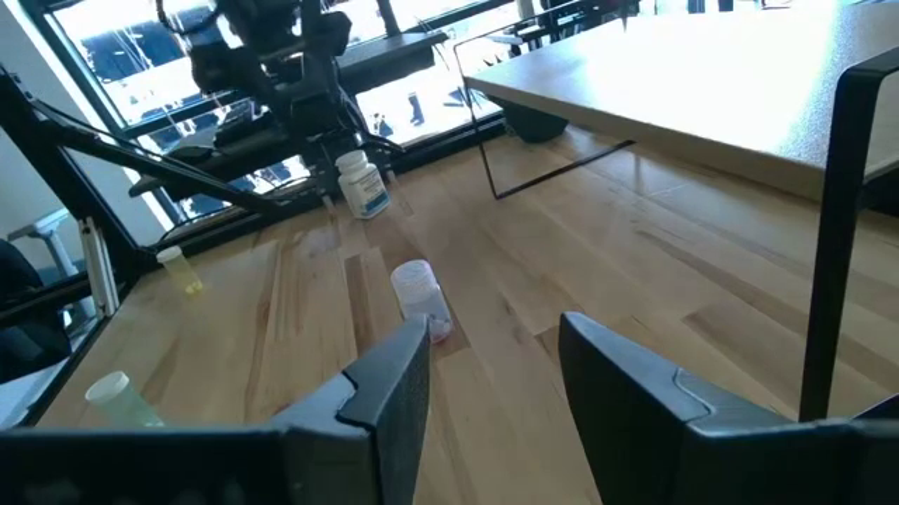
1. How far must I translate sideways so my jaws align with the white cap at (107,387)?
(A) 268 millimetres to the right
(B) 268 millimetres to the left
(B)
2. In the gripper frame, what's the up/down move from the current aim to the white cap at (107,387)?
(A) 153 millimetres down
(B) 153 millimetres up
(A)
3. If the gripper moves 90 millimetres in the direction it points, is it still short of the white cap at (107,387), or not?
(A) Yes
(B) No
(A)
